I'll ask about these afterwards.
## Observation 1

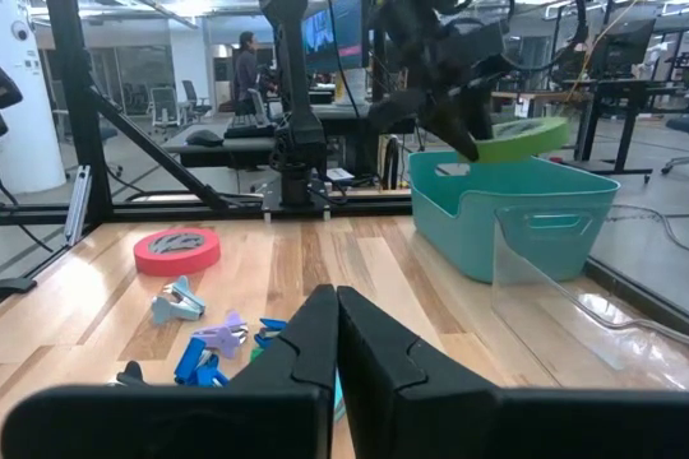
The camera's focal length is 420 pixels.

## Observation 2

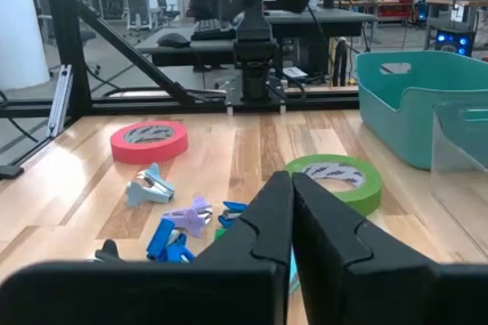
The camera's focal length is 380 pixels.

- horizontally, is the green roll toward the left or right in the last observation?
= right
